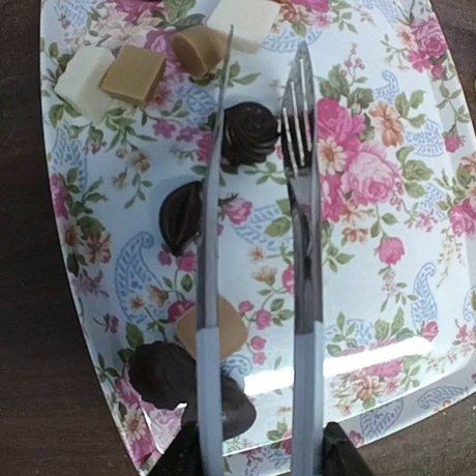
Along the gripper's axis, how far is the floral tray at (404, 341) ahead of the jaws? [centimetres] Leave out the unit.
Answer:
7.6
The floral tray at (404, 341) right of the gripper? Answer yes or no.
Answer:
yes
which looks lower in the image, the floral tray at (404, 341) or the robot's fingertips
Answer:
the robot's fingertips
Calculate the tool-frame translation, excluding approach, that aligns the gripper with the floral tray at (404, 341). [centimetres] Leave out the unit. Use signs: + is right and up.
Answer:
(7.7, -2.6)
